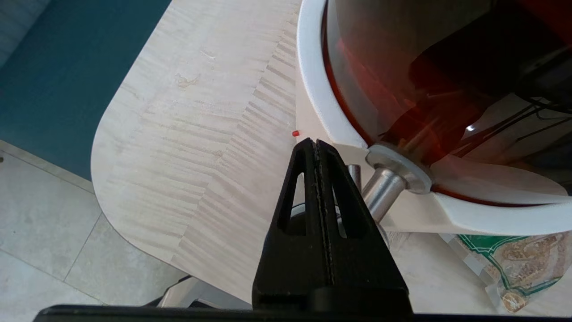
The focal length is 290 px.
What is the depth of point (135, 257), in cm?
109.2
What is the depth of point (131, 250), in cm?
109.6
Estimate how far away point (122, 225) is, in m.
0.371
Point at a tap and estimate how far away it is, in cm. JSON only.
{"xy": [384, 192], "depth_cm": 13.1}
